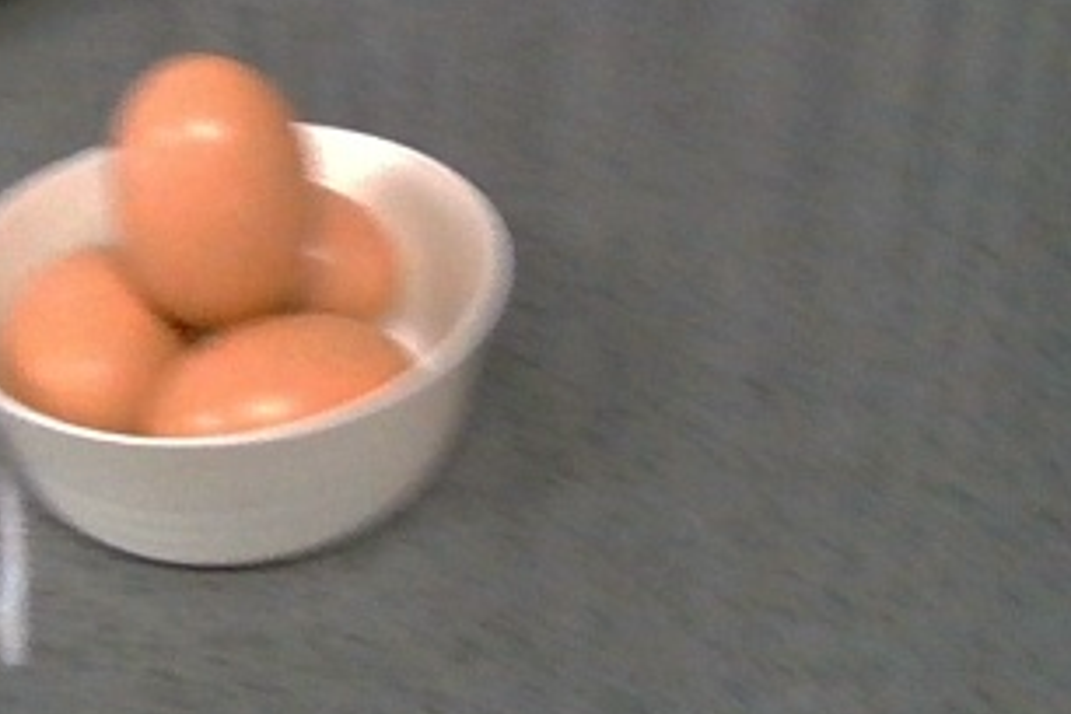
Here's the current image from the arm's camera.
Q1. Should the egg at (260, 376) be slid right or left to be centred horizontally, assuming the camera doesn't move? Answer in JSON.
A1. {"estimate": "right"}

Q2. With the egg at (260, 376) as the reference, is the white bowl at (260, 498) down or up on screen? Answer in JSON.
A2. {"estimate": "down"}

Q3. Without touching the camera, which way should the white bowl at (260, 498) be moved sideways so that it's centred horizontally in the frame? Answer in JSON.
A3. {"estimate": "right"}

